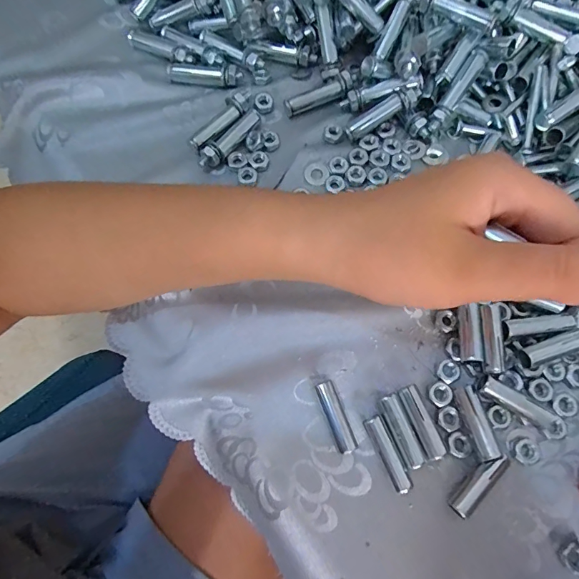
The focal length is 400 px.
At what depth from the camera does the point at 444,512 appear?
21.0 cm

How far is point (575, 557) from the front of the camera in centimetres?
20.3

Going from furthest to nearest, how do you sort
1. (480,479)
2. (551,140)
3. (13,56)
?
(13,56) > (551,140) > (480,479)

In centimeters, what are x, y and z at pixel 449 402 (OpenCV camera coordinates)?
(8.9, 6.3, 22.4)

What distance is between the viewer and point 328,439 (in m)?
0.223

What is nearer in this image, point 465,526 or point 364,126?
point 465,526

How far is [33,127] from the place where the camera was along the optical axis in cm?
29.0

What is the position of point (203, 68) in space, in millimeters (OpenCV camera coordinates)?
(-63, -163, 296)

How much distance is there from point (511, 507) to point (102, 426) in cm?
36.6

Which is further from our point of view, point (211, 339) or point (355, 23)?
point (355, 23)

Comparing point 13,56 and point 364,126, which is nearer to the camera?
point 364,126

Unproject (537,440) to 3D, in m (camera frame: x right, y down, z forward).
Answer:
(0.137, 0.083, 0.221)

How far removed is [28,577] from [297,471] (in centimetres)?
22.3

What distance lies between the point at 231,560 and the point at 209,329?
0.579 feet

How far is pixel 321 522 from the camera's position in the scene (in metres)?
0.211

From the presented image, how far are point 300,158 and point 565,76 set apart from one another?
183 mm

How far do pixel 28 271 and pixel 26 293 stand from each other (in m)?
0.015

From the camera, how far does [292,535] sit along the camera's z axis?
0.212 meters

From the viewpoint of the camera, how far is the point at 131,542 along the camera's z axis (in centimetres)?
31.9

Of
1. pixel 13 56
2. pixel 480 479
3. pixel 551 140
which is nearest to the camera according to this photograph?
pixel 480 479

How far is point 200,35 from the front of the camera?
30.3 cm

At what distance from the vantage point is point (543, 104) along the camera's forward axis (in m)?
0.267

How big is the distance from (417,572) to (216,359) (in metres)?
0.152
